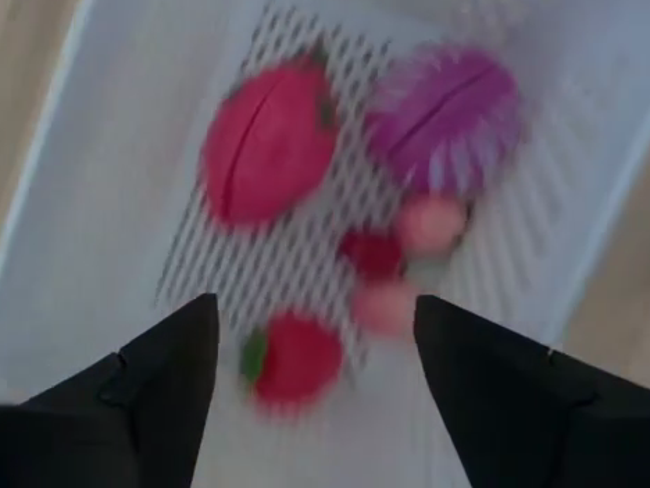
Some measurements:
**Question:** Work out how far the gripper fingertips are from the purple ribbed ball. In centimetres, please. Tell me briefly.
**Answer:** Distance is 10.1 cm.

